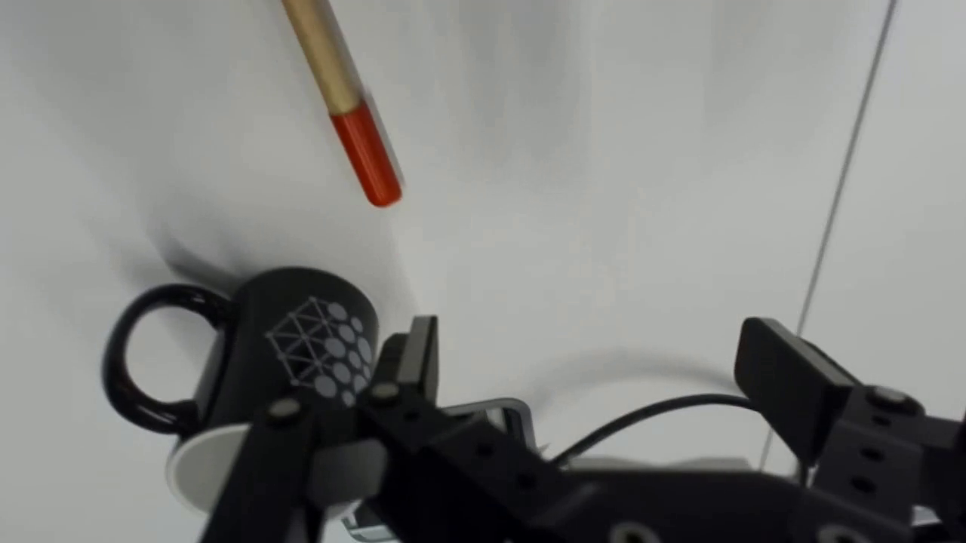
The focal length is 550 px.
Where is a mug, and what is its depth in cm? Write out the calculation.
Position in the image: (296, 325)
Opposite edges: (143, 427), (342, 279)
Span in the image = √((342 - 143)² + (427 - 279)²) = 248 px
Actual span ≈ 10.8 cm
Depth = focal length · actual span / span in the image = 550 · 10.8 / 248 = 24.0 cm
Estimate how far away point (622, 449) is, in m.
0.422
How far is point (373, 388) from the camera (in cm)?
11.6
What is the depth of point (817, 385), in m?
0.126
